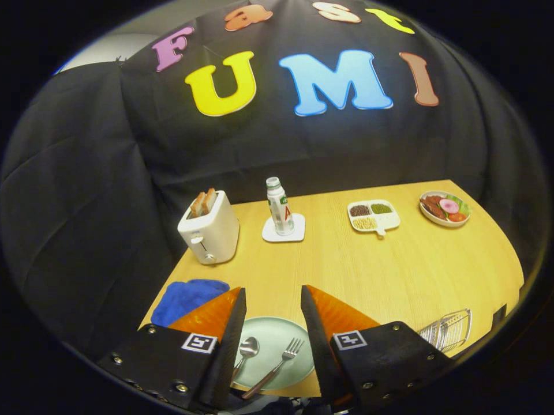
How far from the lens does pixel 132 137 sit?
0.712 metres

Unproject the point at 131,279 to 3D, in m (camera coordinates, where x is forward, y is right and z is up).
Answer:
(0.643, -0.703, -0.391)

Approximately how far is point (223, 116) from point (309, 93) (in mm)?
335

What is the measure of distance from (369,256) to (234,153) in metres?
0.640

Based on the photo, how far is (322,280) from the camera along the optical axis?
1.268 ft

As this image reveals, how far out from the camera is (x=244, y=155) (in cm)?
72.3

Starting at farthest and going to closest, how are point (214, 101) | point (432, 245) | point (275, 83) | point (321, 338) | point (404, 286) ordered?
1. point (214, 101)
2. point (275, 83)
3. point (432, 245)
4. point (404, 286)
5. point (321, 338)

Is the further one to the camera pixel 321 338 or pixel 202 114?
pixel 202 114

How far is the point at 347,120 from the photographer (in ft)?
1.891

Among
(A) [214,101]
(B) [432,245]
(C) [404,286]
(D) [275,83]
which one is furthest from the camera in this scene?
(A) [214,101]

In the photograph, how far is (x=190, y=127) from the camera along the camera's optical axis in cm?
67.5

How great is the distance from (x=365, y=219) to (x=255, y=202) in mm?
491

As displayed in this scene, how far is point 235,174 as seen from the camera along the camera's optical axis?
778mm

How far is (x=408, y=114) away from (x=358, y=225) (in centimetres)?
54.1

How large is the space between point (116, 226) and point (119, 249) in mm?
126

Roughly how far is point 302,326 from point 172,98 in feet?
3.300

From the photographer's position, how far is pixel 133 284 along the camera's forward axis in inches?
25.53

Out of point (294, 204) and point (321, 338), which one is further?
point (294, 204)

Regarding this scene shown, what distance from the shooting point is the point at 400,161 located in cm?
62.6

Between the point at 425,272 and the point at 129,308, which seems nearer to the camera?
the point at 425,272

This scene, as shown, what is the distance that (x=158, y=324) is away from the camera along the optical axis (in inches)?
10.36

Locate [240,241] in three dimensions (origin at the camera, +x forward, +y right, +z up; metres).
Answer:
(0.611, -0.120, -0.128)

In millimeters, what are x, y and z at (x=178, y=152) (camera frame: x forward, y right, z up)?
(747, -448, 293)
